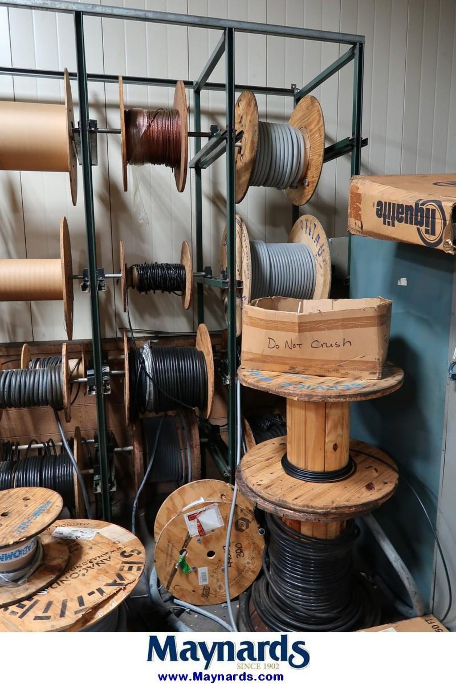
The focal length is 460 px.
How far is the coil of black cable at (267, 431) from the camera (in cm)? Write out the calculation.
Edges: (251, 431), (284, 421)
Real size ~ 19.9 cm
Size in pixels = sqrt((284 - 251)**2 + (431 - 421)**2) = 34 px
Depth = focal length * real size / size in pixels = 460 * 19.9 / 34 = 269.2 cm
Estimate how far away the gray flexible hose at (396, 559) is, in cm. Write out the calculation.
Edges: (370, 513), (409, 617)
Real size ~ 41.7 cm
Size in pixels = sqrt((409 - 370)**2 + (617 - 513)**2) = 111 px
Depth = focal length * real size / size in pixels = 460 * 41.7 / 111 = 172.8 cm
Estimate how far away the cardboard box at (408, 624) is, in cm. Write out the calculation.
Edges: (357, 631), (448, 631)
Real size ~ 33.6 cm
Size in pixels = 448 - 357 = 91 px
Depth = focal length * real size / size in pixels = 460 * 33.6 / 91 = 169.8 cm
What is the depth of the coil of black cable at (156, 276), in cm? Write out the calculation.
Edges: (129, 277), (186, 279)
Real size ~ 32.0 cm
Size in pixels = sqrt((186 - 129)**2 + (279 - 277)**2) = 57 px
Depth = focal length * real size / size in pixels = 460 * 32.0 / 57 = 258.2 cm
